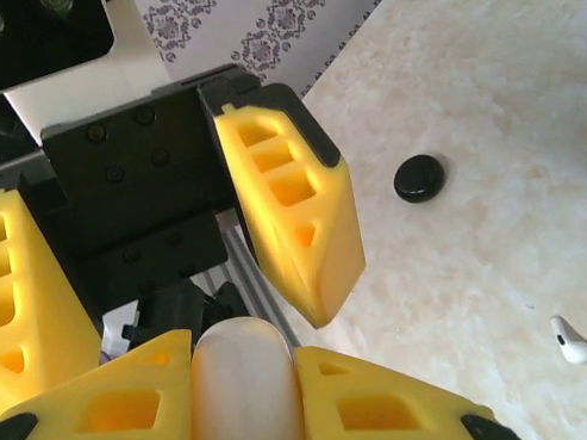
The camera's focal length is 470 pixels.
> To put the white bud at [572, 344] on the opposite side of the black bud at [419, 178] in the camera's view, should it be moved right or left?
left
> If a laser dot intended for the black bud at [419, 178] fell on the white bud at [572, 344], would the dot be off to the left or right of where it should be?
right
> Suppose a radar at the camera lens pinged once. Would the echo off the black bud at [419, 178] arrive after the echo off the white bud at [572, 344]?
yes
